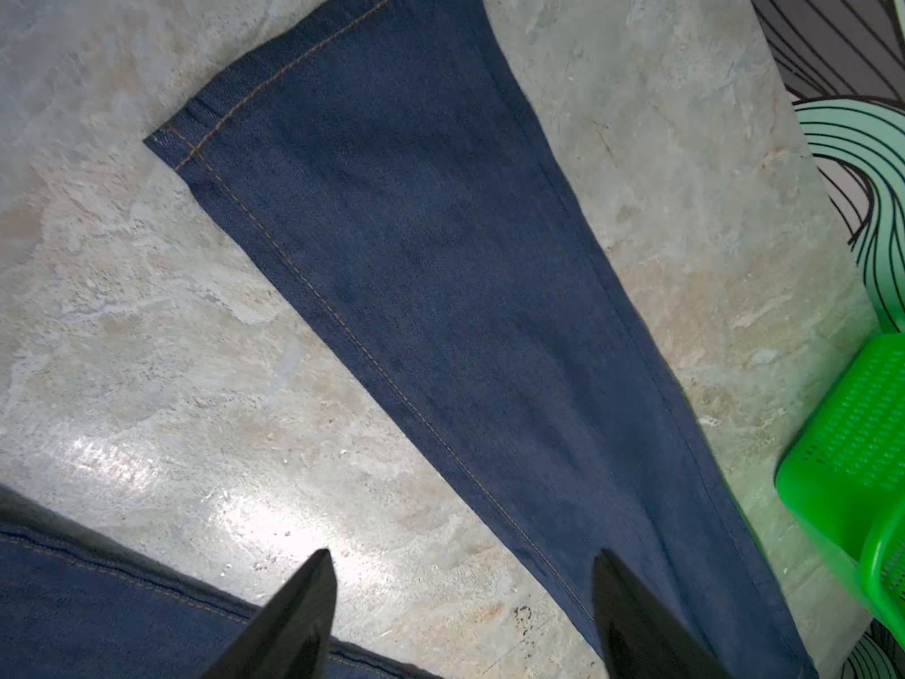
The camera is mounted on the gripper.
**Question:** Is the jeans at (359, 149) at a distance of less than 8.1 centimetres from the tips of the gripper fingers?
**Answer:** Nope.

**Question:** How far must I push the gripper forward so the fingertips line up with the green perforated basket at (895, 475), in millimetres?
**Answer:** Looks like 169 millimetres.

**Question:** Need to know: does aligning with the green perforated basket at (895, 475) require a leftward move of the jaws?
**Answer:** Nope.

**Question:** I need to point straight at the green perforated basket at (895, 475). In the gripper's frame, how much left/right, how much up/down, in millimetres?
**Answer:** It's 356 millimetres to the right and 136 millimetres down in the gripper's frame.

